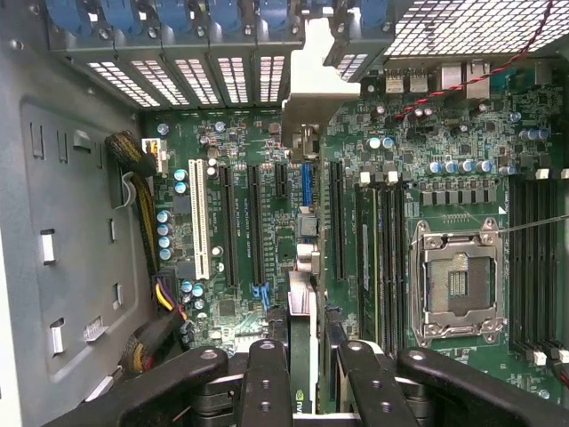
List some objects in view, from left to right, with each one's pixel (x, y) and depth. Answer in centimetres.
1. black cable bundle: [124, 148]; 18.9 cm
2. black cable bundle: [142, 351]; 19.5 cm
3. green computer motherboard: [453, 169]; 26.6 cm
4. silver CPU socket: [456, 289]; 27.3 cm

